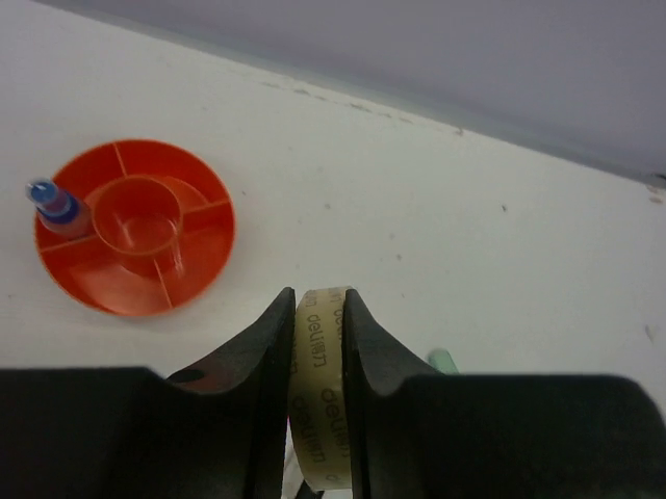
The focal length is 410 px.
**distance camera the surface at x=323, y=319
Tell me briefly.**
Relative to the camera, the surface at x=323, y=319 sits at a depth of 13.0 cm.

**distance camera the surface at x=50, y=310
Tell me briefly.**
Relative to the camera, the surface at x=50, y=310 sits at a depth of 37.1 cm.

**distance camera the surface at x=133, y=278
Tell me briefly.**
Relative to the camera, the surface at x=133, y=278 sits at a depth of 36.9 cm.

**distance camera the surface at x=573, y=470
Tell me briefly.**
Relative to the camera, the surface at x=573, y=470 sits at a depth of 3.0 cm.

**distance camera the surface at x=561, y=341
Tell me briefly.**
Relative to the camera, the surface at x=561, y=341 sits at a depth of 56.0 cm.

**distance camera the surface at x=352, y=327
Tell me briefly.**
Relative to the camera, the surface at x=352, y=327 sits at a depth of 10.8 cm.

